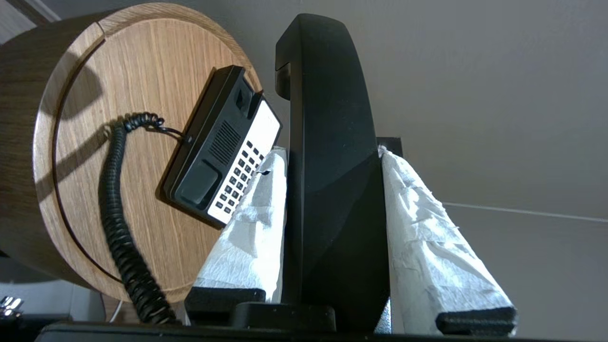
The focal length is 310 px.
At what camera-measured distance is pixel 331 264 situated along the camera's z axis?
0.09m

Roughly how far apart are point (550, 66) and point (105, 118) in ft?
2.12

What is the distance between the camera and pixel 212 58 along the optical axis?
45.5cm

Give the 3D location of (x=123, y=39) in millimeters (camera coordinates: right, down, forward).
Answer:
(-197, -148, 330)

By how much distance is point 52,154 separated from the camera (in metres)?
0.28

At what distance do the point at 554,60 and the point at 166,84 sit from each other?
586 millimetres

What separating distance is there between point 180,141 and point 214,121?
54 millimetres

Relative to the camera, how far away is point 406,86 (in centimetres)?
61.8

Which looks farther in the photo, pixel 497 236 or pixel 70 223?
pixel 497 236

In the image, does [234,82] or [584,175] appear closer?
[234,82]

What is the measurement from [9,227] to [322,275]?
0.36 metres

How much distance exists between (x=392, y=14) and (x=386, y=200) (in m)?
0.47

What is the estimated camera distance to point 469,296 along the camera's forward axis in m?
0.07

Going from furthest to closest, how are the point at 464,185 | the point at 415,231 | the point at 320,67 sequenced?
the point at 464,185, the point at 320,67, the point at 415,231

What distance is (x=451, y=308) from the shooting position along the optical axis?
0.209ft

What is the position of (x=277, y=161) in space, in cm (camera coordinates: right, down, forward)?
(-0.9, -0.5, 10.3)

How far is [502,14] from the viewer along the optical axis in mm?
445

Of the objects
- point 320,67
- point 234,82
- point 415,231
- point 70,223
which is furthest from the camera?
point 234,82

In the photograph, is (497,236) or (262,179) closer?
(262,179)

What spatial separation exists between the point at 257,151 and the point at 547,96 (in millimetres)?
523

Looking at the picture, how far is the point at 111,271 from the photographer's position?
0.34 meters

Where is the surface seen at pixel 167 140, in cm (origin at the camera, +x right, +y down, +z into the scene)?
(-17.7, -4.4, 39.5)

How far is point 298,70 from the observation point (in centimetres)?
12.7
